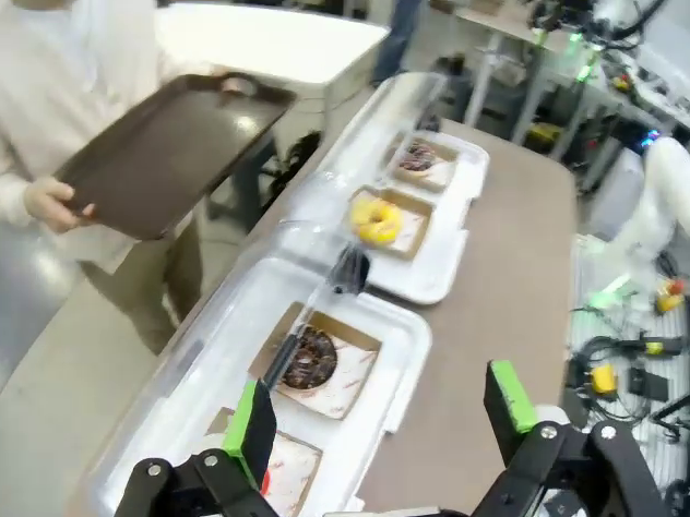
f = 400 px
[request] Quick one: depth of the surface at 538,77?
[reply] 182.9 cm
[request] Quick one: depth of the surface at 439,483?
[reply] 45.9 cm
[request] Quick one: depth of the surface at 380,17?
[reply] 358.5 cm
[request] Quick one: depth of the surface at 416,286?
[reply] 61.9 cm
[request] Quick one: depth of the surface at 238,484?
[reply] 8.9 cm
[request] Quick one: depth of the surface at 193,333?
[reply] 49.0 cm
